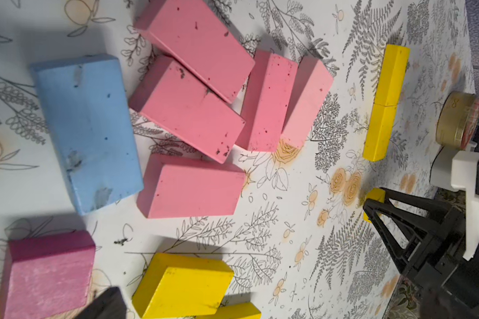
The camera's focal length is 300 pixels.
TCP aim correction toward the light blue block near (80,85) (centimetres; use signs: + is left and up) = (7.3, 4.9)
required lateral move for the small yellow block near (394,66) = right
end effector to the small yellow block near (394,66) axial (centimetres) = 24.5
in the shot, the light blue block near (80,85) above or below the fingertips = above
